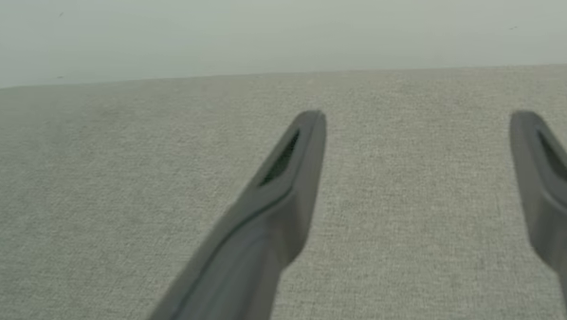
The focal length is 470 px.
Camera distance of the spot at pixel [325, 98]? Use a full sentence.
The estimated depth of the spot at pixel [325, 98] from the camera is 0.472m.
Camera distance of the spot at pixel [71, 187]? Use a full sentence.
The estimated depth of the spot at pixel [71, 187] from the camera is 0.432m.
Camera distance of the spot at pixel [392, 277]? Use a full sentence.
The estimated depth of the spot at pixel [392, 277] from the camera is 0.276m.
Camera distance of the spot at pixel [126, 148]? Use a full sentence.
The estimated depth of the spot at pixel [126, 148] from the camera is 0.465m.
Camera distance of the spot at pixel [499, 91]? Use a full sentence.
The estimated depth of the spot at pixel [499, 91] from the camera is 0.412m.
